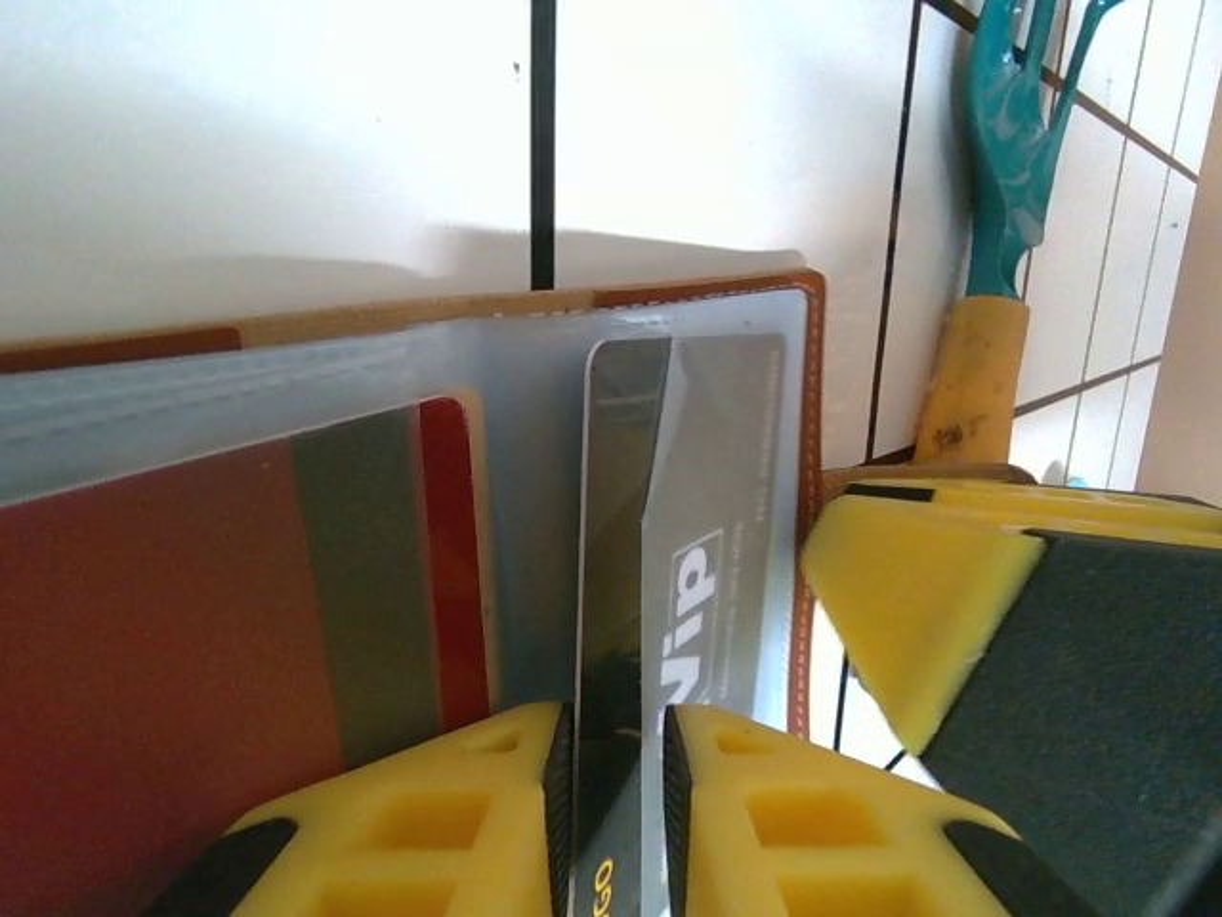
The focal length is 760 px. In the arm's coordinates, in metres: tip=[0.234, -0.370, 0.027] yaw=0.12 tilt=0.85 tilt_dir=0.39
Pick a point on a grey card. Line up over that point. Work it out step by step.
Grey card: pixel (716, 497)
Going straight down, the gripper lands at: (605, 730)
Gap right in the image: about 0.030 m
Gap up in the image: about 0.023 m
Image right, in the arm's axes = (cos(yaw), sin(yaw)) = (cos(0.12), sin(0.12)) = (0.993, 0.120)
Image up, in the arm's axes = (-sin(yaw), cos(yaw)) = (-0.120, 0.993)
Move = gap right * image right + gap up * image up = 0.030 * (0.993, 0.120) + 0.023 * (-0.120, 0.993) = (0.027, 0.026) m
New position = tip + move = (0.234, -0.370) + (0.027, 0.026) = (0.261, -0.344) m
Length of the move = sqrt(0.027^2 + 0.026^2) = 0.037 m
Lined up before moving (within 0.02 m)? 0.037 >= 0.02, so no
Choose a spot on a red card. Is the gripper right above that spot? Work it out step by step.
Red card: pixel (191, 631)
Going straight down, the gripper lands at: (605, 730)
Gap right in the image: about -0.044 m
Gap up in the image: about 0.028 m
Image right, in the arm's axes = (cos(yaw), sin(yaw)) = (cos(0.12), sin(0.12)) = (0.993, 0.120)
Image up, in the arm's axes = (-sin(yaw), cos(yaw)) = (-0.120, 0.993)
Move = gap right * image right + gap up * image up = -0.044 * (0.993, 0.120) + 0.028 * (-0.120, 0.993) = (-0.047, 0.023) m
New position = tip + move = (0.234, -0.370) + (-0.047, 0.023) = (0.187, -0.347) m
Length of the move = sqrt((-0.047)^2 + 0.023^2) = 0.052 m
Lined up (within 0.02 m)? 0.052 >= 0.02, so no
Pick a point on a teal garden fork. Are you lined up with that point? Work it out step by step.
Teal garden fork: pixel (1003, 134)
Going straight down, the gripper lands at: (605, 730)
Gap right in the image: about 0.140 m
Gap up in the image: about 0.087 m
Image right, in the arm's axes = (cos(yaw), sin(yaw)) = (cos(0.12), sin(0.12)) = (0.993, 0.120)
Image up, in the arm's axes = (-sin(yaw), cos(yaw)) = (-0.120, 0.993)
Move = gap right * image right + gap up * image up = 0.140 * (0.993, 0.120) + 0.087 * (-0.120, 0.993) = (0.129, 0.103) m
New position = tip + move = (0.234, -0.370) + (0.129, 0.103) = (0.363, -0.267) m
Length of the move = sqrt(0.129^2 + 0.103^2) = 0.165 m
Lined up (within 0.02 m)? 0.165 >= 0.02, so no
